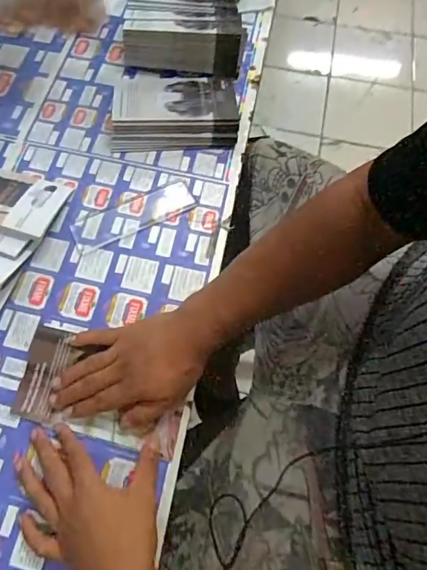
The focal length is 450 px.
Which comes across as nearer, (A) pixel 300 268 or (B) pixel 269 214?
(A) pixel 300 268

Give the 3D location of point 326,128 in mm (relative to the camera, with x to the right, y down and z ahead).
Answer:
(391, -552, 1583)

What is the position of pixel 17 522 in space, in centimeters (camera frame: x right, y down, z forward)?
(-18.7, 22.3, 44.0)

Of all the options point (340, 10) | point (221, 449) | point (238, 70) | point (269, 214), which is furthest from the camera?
point (340, 10)

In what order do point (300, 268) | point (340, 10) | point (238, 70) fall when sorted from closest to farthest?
point (300, 268)
point (238, 70)
point (340, 10)

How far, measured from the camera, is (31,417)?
47.8 centimetres

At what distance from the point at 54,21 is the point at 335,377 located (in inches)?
27.91

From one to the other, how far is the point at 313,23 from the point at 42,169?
1.652 m

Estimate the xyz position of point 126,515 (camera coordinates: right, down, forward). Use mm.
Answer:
(-77, 196, 410)

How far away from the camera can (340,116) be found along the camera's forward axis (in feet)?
5.310

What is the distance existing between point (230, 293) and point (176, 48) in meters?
0.415

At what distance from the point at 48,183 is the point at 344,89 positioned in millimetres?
1441

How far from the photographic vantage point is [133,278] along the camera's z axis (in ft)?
1.795

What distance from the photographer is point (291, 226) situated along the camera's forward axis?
433mm

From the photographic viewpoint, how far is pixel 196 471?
544mm

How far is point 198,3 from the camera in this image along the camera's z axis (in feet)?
2.278

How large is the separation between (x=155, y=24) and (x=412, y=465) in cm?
63.2

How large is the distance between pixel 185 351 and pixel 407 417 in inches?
7.65

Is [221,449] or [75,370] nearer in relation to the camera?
[75,370]

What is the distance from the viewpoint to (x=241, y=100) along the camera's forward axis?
0.673m

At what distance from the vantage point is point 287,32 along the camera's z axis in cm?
178.0

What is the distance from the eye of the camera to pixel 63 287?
536 mm

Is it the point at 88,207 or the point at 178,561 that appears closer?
the point at 178,561
